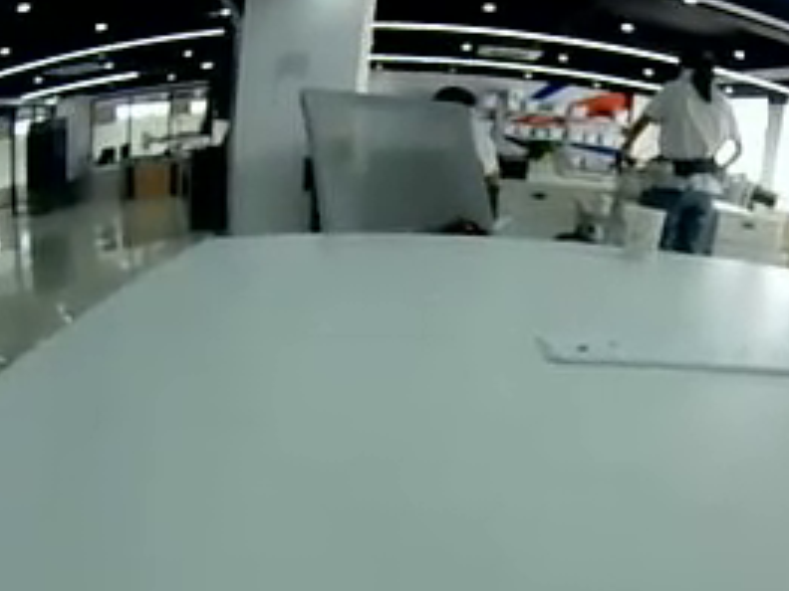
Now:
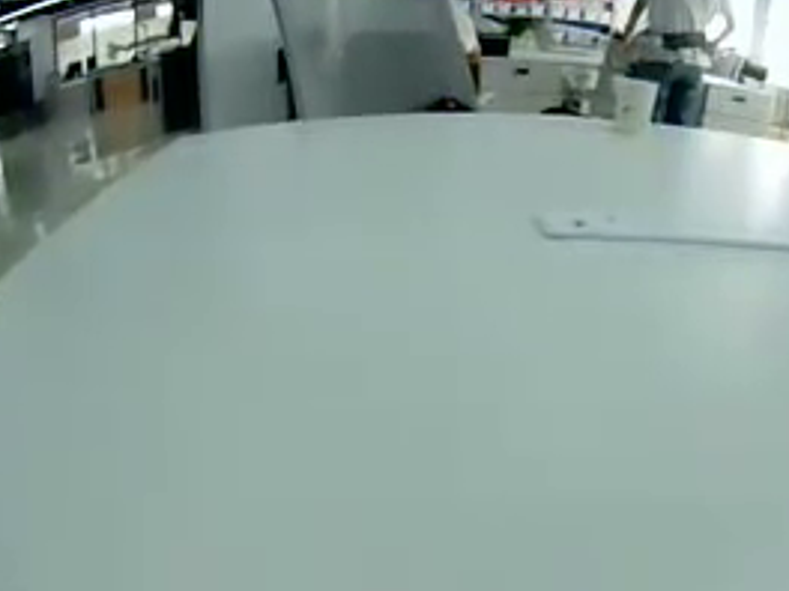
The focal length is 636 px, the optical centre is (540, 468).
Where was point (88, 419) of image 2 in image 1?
[109, 494]
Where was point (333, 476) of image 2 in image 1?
[337, 568]
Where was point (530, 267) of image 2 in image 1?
[533, 388]
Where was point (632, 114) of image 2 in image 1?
[640, 242]
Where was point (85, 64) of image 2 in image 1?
[118, 150]
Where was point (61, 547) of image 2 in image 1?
out of view
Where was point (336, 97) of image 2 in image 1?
[358, 209]
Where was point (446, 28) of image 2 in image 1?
[468, 149]
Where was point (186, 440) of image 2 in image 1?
[202, 524]
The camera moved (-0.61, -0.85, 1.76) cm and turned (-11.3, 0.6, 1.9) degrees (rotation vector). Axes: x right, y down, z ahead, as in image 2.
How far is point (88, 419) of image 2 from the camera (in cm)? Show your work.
In image 1: (109, 494)
Lens distortion: too large to triangulate
Depth: about 24.3 cm
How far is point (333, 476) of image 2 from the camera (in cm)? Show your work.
In image 1: (337, 568)
Lens distortion: too large to triangulate
Depth: about 22.9 cm
